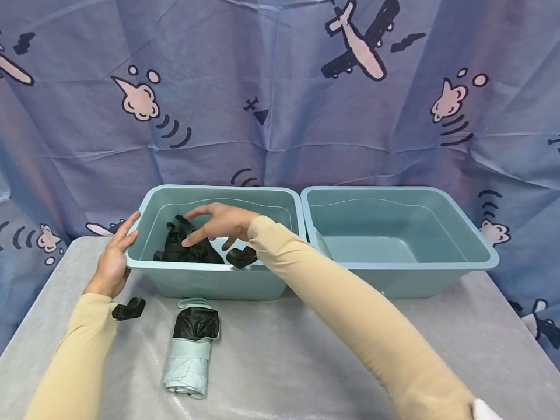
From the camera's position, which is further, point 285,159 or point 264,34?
point 285,159

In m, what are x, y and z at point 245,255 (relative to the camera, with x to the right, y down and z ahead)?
(-0.051, 0.074, 0.404)

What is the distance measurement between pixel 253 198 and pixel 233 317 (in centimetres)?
28.0

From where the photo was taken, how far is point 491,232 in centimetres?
68.4

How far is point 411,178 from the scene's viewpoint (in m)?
0.66

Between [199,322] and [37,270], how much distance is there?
39.6 centimetres

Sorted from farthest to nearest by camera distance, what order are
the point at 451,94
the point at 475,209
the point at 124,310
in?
the point at 475,209, the point at 451,94, the point at 124,310

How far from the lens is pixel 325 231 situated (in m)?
0.80

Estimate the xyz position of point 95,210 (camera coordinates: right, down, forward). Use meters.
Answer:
(-0.447, 0.002, 0.636)

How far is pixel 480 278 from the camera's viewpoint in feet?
2.25

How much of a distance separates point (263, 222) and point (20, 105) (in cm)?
50.5

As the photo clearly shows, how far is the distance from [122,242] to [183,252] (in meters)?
0.16

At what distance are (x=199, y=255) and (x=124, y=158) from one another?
0.930 ft

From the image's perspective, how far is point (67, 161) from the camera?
1.795 ft

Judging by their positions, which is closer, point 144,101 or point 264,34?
point 264,34

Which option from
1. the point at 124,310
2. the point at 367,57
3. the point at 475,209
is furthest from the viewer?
the point at 475,209

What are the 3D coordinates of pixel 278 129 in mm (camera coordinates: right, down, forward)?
(-4, -167, 530)

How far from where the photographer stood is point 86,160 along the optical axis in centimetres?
55.0

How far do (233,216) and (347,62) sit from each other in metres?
0.36

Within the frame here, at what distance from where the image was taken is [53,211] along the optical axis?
0.62m

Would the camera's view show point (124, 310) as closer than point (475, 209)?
Yes

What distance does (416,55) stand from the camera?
18.61 inches

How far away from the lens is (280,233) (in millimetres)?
365
